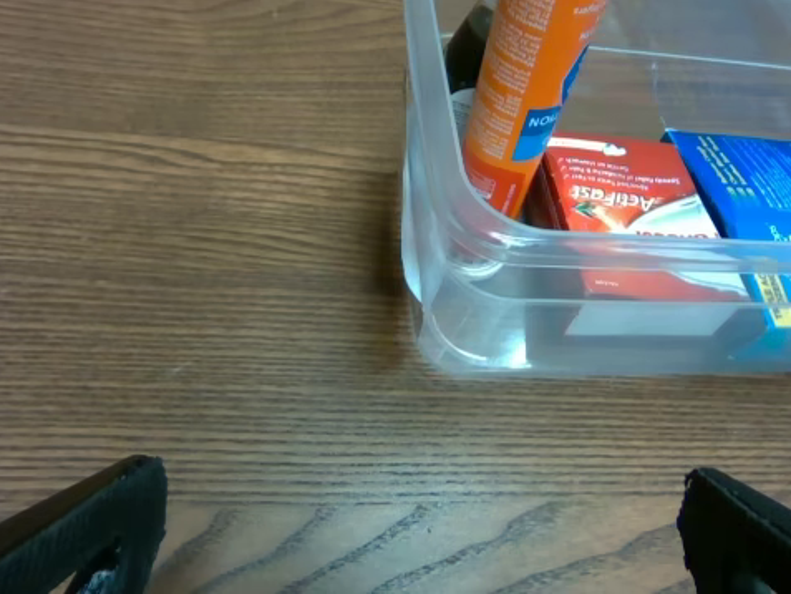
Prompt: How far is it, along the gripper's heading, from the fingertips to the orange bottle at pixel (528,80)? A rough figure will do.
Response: 10 cm in the pointing direction.

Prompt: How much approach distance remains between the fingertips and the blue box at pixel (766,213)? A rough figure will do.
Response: Around 15 cm forward.

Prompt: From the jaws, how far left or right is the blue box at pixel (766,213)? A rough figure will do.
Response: Should be 15 cm right.

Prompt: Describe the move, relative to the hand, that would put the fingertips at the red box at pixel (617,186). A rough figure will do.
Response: Roughly 8 cm right, 1 cm up and 15 cm forward.

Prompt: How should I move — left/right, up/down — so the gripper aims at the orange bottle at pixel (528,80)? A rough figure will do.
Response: Shift 3 cm right and 6 cm up.

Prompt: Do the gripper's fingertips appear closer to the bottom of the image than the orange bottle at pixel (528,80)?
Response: Yes.

